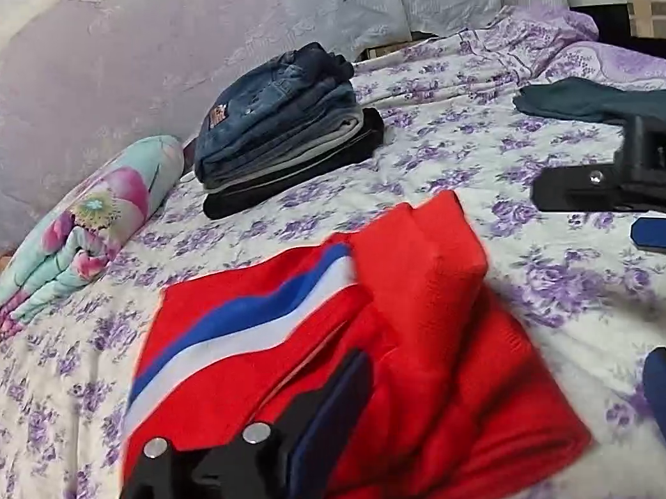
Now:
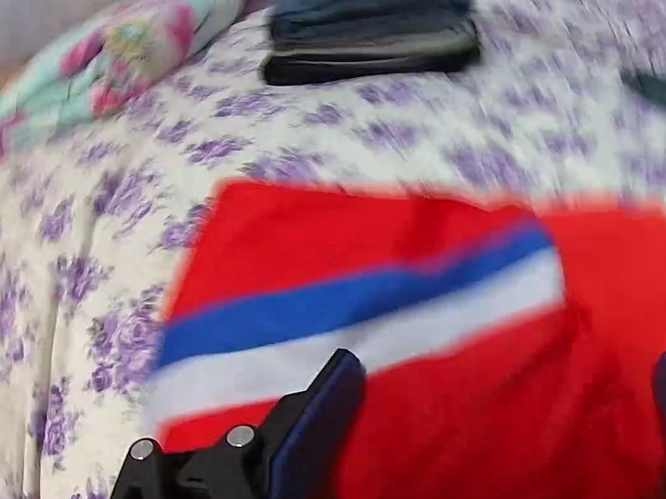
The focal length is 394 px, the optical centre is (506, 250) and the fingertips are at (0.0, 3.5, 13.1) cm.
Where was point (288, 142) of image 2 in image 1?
[229, 258]
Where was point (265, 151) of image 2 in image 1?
[213, 270]
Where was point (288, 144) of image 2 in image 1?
[229, 259]
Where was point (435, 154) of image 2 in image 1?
[331, 228]
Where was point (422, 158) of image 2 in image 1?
[321, 235]
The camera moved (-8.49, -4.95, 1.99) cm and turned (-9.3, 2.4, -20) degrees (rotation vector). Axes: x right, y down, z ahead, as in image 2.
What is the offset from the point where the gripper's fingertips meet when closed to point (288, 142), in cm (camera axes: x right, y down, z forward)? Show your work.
Match in image 1: (229, 258)
Lens distortion: too large to triangulate
Estimated depth ≈ 27.1 cm
Right of the camera ≈ -17.4 cm
Down from the camera ≈ -8.6 cm
Offset = (right, down, depth) − fingertips = (-17.4, -8.6, 27.1) − (0.0, 3.5, 13.1) = (-17.4, -12.1, 14.0) cm
Between the fingers? no
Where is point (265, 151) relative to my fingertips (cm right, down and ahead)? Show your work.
Match in image 1: (213, 270)
Lens distortion: too large to triangulate
Estimated depth ≈ 26.0 cm
Right of the camera ≈ -19.0 cm
Down from the camera ≈ -7.8 cm
Offset = (right, down, depth) − fingertips = (-19.0, -7.8, 26.0) − (0.0, 3.5, 13.1) = (-19.0, -11.3, 12.9) cm
Between the fingers? no
